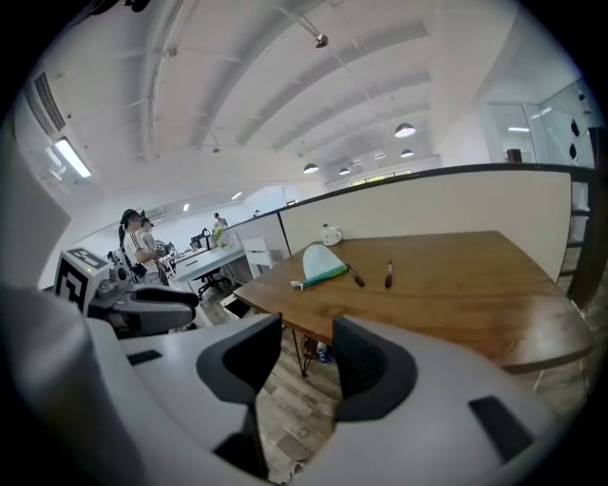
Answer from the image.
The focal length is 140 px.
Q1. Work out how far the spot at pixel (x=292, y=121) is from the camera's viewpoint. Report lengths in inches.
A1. 129.6 inches

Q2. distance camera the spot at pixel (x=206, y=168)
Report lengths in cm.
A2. 331.4 centimetres

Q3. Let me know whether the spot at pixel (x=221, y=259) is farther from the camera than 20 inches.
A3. Yes

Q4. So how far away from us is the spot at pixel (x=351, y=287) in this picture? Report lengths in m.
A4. 0.378 metres

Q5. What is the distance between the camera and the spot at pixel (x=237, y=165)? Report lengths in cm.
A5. 388.6 centimetres

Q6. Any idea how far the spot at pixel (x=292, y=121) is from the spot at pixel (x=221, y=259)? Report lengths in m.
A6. 4.160 metres

